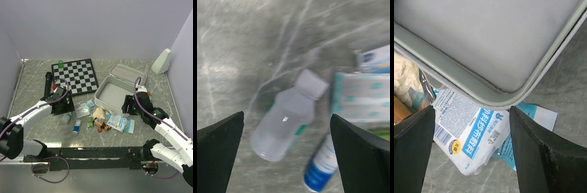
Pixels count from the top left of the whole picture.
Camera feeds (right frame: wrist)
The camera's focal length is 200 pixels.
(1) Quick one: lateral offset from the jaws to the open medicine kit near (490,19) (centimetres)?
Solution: 2.0 cm to the right
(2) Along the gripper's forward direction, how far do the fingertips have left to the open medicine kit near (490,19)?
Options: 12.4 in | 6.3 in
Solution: 6.3 in
